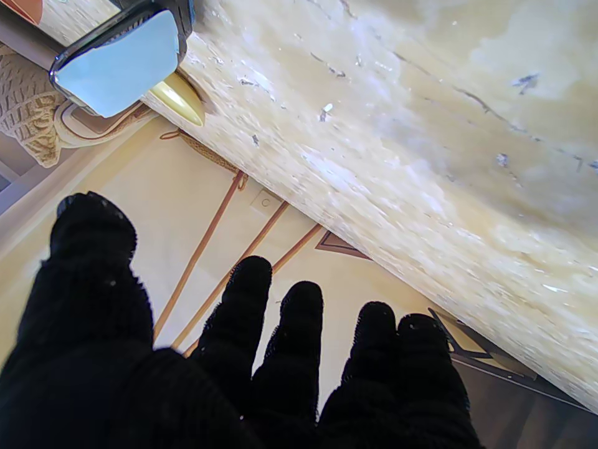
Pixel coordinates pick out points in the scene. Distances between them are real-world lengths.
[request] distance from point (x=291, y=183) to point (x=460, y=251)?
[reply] about 21.3 cm
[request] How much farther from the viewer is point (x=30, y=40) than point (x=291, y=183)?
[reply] about 23.6 cm
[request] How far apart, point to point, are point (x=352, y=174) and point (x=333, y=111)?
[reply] about 7.7 cm
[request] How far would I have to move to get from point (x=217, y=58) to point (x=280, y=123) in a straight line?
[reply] about 6.3 cm
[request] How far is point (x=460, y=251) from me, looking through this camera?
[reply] about 26.3 cm
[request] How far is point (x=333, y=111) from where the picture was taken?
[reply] about 19.0 cm
